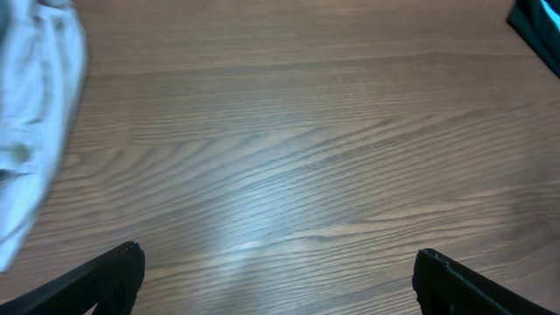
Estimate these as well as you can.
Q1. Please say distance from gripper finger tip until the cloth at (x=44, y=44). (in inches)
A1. 12.5 in

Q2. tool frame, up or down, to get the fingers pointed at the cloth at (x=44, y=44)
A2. up

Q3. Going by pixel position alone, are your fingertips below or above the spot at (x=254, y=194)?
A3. below

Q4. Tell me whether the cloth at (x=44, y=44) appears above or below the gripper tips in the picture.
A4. above

